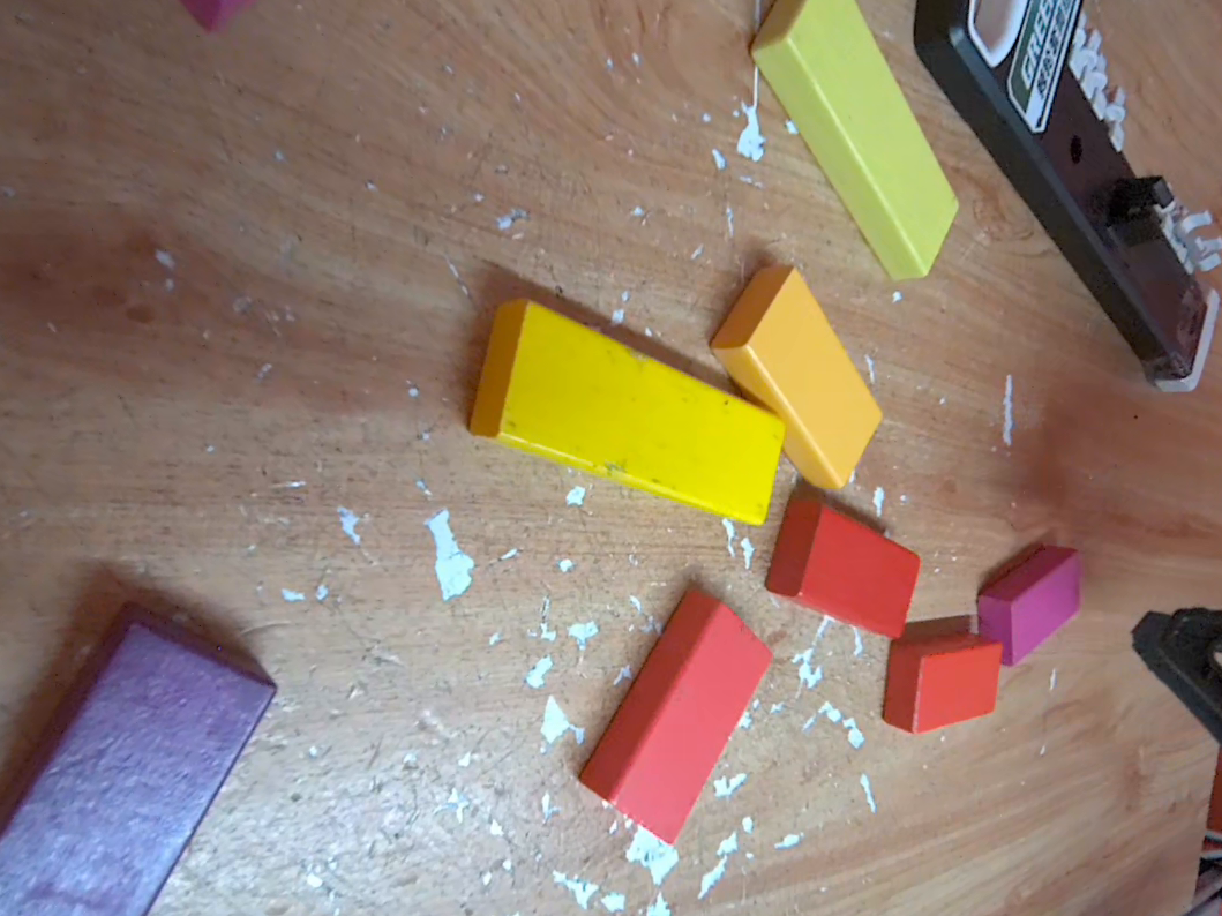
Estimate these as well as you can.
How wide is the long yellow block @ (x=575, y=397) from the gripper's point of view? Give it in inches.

The long yellow block @ (x=575, y=397): about 1.1 inches.

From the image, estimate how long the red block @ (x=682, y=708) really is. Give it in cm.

6.0 centimetres end to end.

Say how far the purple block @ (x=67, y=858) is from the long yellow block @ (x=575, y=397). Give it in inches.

Approximately 5.0 inches.

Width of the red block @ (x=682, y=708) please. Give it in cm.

Maybe 3.3 centimetres.

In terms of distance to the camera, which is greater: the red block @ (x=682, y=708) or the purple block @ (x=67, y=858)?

The red block is more distant.

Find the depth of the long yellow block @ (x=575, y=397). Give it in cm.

That's 17.9 centimetres.

